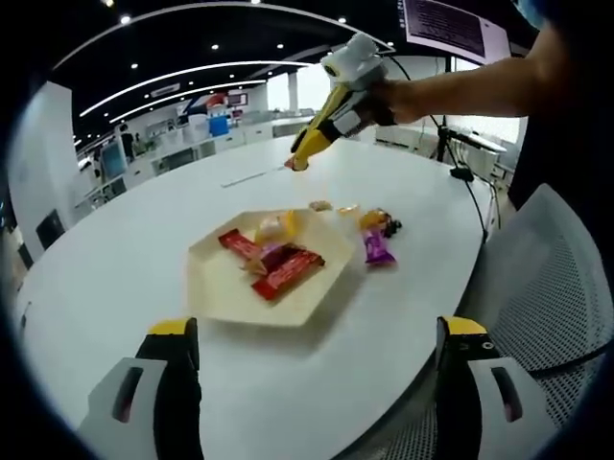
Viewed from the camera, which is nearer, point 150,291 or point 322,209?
point 150,291

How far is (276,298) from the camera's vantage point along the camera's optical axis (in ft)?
0.685

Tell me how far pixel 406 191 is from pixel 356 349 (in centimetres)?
39.4

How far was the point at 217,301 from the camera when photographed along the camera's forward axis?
0.202 m

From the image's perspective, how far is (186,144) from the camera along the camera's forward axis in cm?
189.7

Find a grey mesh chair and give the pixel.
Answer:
(546, 288)

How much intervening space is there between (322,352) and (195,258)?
0.205 metres

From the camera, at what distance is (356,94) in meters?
0.222

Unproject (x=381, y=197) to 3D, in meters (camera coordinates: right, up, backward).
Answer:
(0.142, 0.075, -0.415)

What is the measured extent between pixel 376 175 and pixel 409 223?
25.1cm

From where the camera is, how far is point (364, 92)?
0.213 meters

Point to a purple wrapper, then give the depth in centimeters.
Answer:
[377, 248], 25.8 centimeters

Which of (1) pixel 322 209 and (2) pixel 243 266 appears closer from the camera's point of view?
(2) pixel 243 266

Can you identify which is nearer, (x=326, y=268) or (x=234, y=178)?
(x=326, y=268)

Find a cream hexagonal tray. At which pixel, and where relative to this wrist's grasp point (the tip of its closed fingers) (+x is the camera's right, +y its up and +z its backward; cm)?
(216, 288), offset (-11.7, -1.8, -9.4)

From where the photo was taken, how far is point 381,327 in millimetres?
178

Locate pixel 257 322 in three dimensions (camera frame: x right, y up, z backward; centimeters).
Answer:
(-5.5, -8.6, -17.7)

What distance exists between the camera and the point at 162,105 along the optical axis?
4.336 meters

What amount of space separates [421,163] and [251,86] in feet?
24.558

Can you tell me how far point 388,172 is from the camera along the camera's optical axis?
0.564 metres
